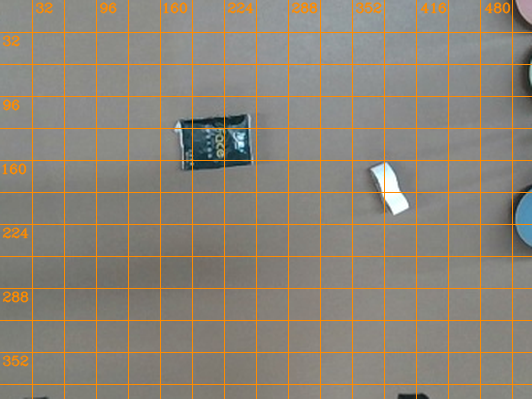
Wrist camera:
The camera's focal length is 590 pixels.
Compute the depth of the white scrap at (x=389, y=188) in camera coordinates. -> About 617mm.
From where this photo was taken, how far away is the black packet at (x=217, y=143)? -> About 627mm.
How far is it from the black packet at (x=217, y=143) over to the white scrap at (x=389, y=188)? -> About 189mm.
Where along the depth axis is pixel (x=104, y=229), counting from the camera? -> About 653mm.
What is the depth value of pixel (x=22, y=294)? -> About 672mm.
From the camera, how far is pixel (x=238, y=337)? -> About 677mm.
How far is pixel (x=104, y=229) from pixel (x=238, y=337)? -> About 197mm.
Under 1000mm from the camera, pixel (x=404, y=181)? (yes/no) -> Yes.
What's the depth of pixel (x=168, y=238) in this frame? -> About 654mm.
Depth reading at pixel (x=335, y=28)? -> About 602mm.
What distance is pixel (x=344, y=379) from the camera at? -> About 685mm.
